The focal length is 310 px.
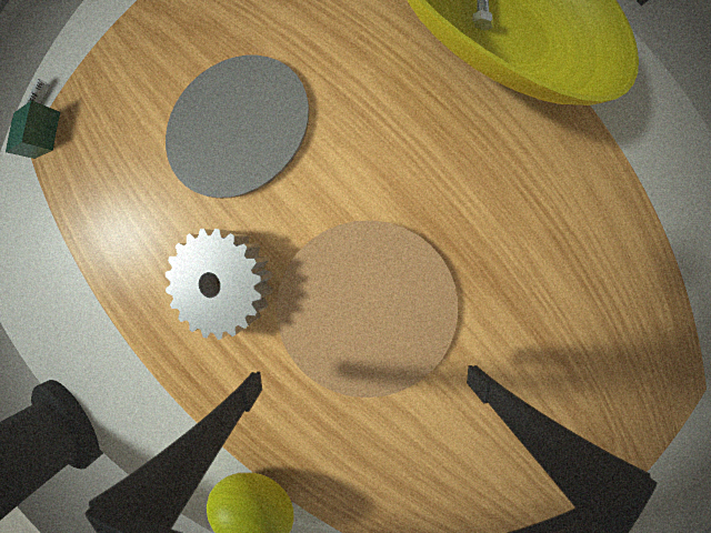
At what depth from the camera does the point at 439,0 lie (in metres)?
0.140

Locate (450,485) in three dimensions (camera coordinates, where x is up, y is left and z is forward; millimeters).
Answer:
(-154, -66, 170)

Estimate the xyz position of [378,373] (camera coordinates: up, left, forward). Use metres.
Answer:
(-0.058, -0.012, 0.160)

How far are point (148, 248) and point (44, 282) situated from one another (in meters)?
0.138

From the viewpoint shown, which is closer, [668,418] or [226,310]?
[226,310]

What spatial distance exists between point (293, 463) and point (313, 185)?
0.173 metres

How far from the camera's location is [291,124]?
15.1 centimetres

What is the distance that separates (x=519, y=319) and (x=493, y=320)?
17mm

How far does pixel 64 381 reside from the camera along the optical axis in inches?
6.77

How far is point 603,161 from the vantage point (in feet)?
0.500

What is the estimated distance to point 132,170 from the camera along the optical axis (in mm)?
158

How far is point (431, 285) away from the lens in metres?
0.156

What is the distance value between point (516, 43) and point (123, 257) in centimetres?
29.3

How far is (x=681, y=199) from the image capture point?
152 millimetres

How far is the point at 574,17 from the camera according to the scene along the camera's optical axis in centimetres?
12.8

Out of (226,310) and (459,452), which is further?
(459,452)
